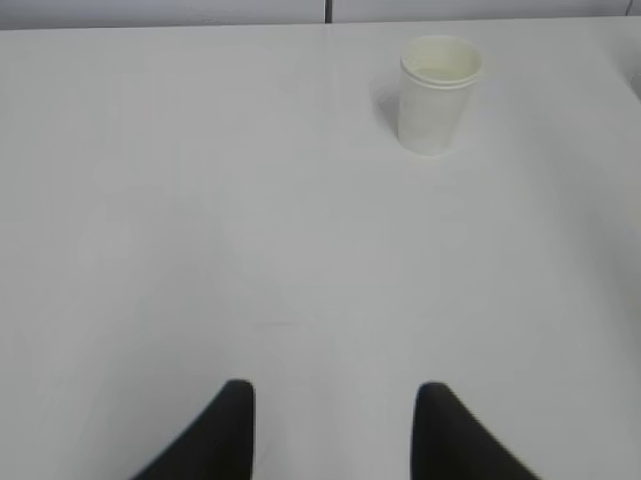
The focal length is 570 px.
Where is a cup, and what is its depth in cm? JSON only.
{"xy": [440, 66], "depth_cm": 52.9}
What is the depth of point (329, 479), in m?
0.34
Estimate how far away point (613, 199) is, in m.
0.51
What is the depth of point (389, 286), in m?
0.44
